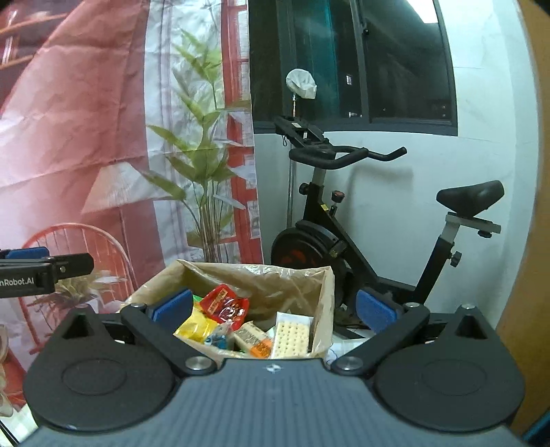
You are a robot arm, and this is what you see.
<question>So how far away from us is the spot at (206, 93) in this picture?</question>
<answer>Depth: 73.0 centimetres.</answer>
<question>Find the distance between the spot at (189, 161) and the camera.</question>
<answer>The camera is 75.4 centimetres from the spot at (189, 161).</answer>
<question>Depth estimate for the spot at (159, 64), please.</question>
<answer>The spot at (159, 64) sits about 60.1 centimetres away.</answer>
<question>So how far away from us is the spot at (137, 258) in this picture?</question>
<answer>Somewhere near 70.6 centimetres.</answer>
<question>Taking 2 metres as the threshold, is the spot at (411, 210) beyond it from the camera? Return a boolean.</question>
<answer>false</answer>
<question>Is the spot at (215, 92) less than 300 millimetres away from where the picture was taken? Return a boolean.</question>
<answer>false</answer>
